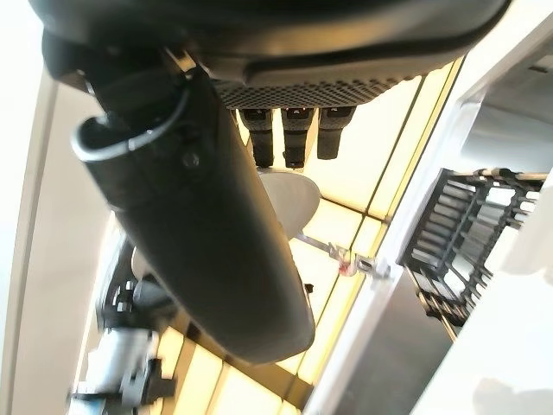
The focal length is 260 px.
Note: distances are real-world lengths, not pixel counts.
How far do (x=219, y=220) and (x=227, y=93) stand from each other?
0.04 metres

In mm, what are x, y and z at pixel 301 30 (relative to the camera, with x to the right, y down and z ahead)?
(5, -32, 45)

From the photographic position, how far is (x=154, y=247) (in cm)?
6.4

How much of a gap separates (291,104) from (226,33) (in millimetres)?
45

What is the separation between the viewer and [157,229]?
0.198 feet

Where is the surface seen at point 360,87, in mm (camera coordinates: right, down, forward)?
(22, -34, 69)

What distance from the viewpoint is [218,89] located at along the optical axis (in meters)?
0.07

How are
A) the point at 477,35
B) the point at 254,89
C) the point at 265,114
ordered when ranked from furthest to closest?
the point at 265,114, the point at 254,89, the point at 477,35

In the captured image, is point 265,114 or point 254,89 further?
point 265,114

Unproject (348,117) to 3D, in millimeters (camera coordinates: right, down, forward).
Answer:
(34, -47, 122)

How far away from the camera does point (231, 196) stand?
61 millimetres

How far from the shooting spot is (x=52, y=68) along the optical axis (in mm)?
51

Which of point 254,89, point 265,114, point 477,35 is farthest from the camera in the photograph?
point 265,114

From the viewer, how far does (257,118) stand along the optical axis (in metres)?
0.12

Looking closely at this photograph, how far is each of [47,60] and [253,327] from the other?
0.270 feet

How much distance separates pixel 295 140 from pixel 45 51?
0.12 meters

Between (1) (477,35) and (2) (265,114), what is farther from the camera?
(2) (265,114)

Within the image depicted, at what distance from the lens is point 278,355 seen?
97mm

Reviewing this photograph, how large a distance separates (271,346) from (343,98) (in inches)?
3.34

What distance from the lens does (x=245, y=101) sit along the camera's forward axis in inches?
3.12

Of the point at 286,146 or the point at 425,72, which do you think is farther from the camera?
the point at 286,146

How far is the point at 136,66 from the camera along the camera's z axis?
4.8cm
